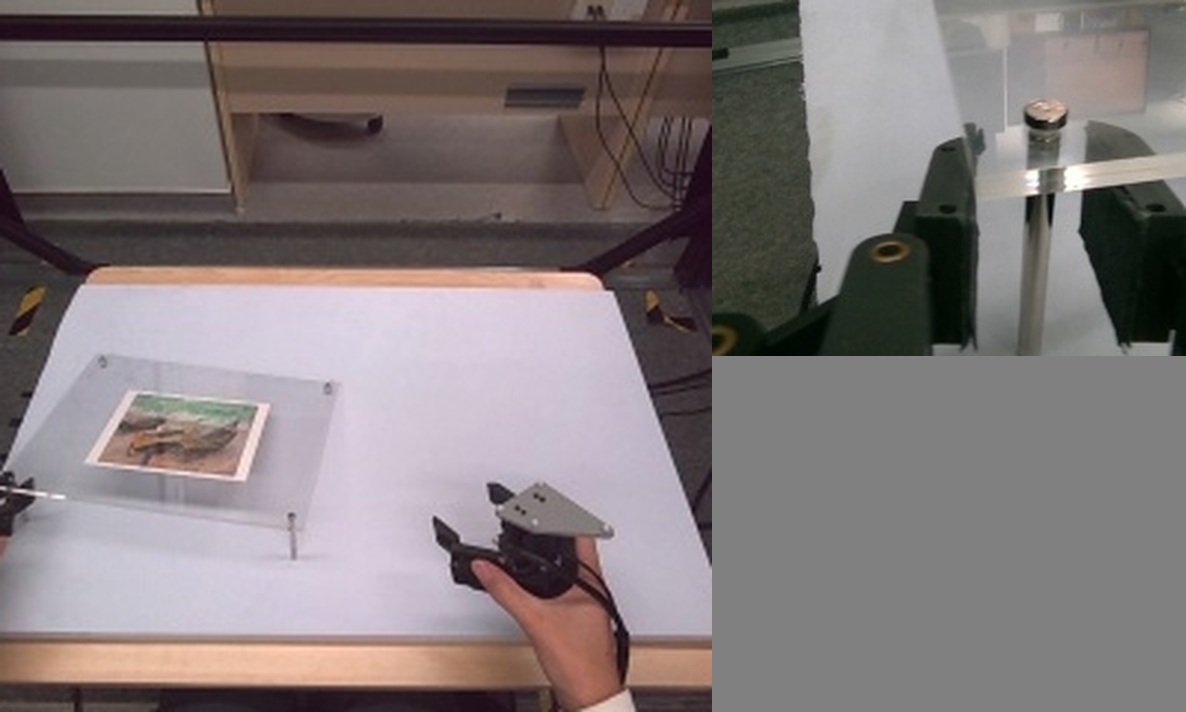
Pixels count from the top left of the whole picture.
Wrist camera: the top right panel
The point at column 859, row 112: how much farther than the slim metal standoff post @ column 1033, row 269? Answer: 3.2 in.
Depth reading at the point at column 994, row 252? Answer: 5.7 in.
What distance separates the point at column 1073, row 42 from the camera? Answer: 4.5 in.
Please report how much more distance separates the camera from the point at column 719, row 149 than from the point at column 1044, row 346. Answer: 37.4 in.
